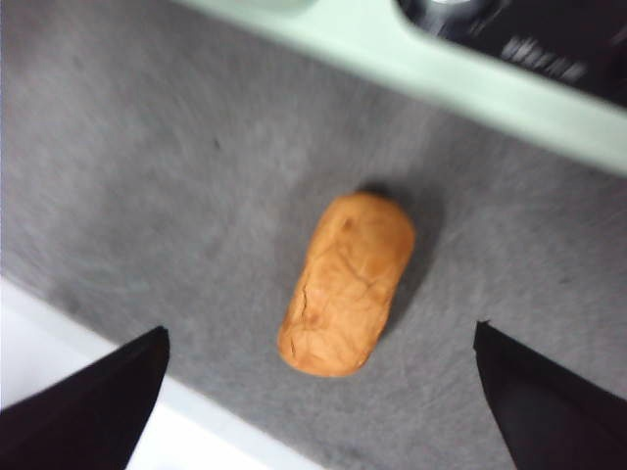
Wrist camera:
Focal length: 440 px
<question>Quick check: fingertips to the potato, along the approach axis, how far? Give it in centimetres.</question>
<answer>7.0 centimetres more.</answer>
